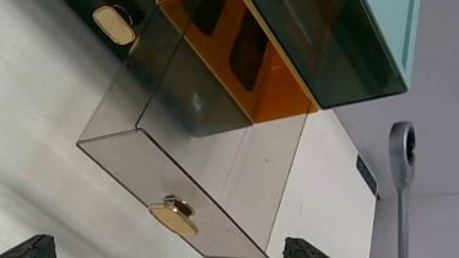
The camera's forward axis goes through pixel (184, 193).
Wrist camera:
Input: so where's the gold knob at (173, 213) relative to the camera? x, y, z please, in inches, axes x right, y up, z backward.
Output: (-0.3, -0.5, -13.0)
